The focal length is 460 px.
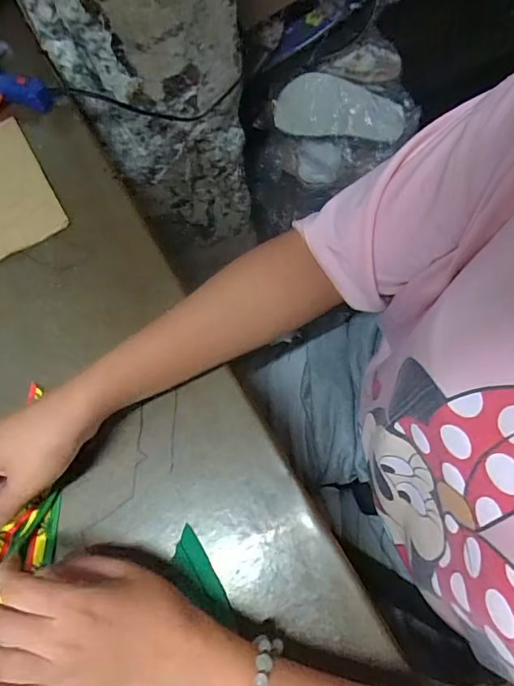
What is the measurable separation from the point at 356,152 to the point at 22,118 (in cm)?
51.6

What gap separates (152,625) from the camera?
0.28 metres

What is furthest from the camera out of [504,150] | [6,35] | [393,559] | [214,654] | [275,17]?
[275,17]

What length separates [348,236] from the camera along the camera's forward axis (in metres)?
0.32

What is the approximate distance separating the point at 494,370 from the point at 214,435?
0.718 ft

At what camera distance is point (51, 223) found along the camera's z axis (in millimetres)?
453

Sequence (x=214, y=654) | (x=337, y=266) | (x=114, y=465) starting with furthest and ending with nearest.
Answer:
(x=114, y=465)
(x=337, y=266)
(x=214, y=654)

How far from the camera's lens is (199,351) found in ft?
1.14

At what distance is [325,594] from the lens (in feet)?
1.11

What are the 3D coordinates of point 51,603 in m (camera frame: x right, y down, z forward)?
(-0.121, 0.153, 0.269)

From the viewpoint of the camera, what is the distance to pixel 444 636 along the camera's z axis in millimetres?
425

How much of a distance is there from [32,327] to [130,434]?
0.469 ft

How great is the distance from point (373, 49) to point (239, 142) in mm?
313

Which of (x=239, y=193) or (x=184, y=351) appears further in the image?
(x=239, y=193)

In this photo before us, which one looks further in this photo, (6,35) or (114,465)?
(6,35)

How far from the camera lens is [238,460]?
0.37 meters

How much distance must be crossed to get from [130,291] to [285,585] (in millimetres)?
285

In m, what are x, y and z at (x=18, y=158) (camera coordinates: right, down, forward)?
(-0.251, -0.194, 0.482)

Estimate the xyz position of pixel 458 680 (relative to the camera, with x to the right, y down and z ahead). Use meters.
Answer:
(0.175, 0.293, 0.397)

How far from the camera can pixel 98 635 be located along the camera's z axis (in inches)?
10.56

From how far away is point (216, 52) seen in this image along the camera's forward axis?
0.54 m

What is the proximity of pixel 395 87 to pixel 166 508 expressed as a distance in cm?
78.2
